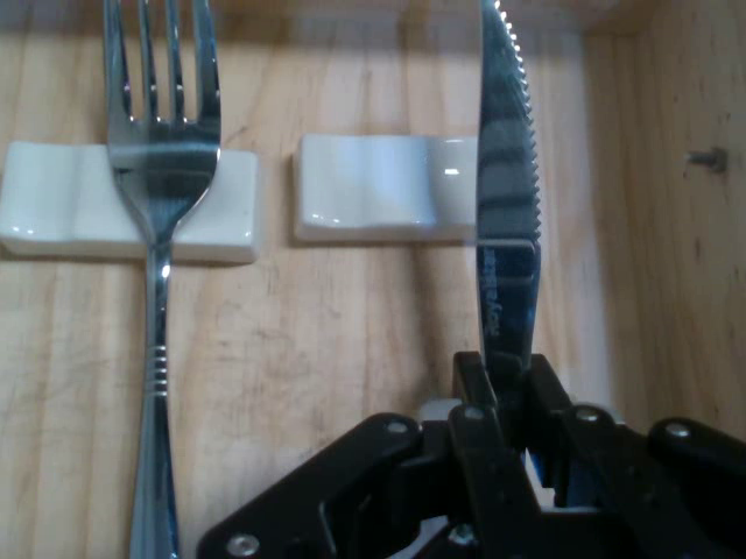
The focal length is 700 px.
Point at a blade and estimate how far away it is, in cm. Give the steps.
Pixel: (508, 255)
Opposite edges: (477, 186), (536, 186)
Size in pixels = 536 - 477 = 59 px
Actual size: about 1.4 cm
Depth = focal length * actual size / size in pixels = 700 * 1.4 / 59 = 16.6 cm
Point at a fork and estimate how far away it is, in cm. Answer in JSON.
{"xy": [164, 160], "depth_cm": 20.7}
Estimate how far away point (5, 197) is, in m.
0.21
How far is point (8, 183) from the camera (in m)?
0.21
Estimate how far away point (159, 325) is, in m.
0.20
